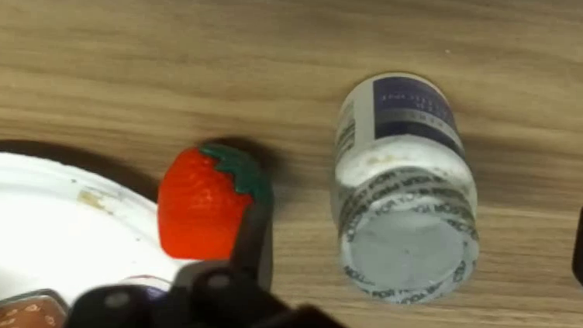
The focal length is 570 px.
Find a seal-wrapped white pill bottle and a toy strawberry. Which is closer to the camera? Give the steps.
Seal-wrapped white pill bottle: at (407, 182), depth ≈ 16.0 cm
Toy strawberry: at (204, 204), depth ≈ 21.3 cm
Depths: 16.0 < 21.3
Answer: seal-wrapped white pill bottle
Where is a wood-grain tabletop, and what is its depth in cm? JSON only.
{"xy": [53, 42], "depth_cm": 22.8}
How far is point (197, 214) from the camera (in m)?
0.214
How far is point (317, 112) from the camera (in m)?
0.236
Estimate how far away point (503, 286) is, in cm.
27.3
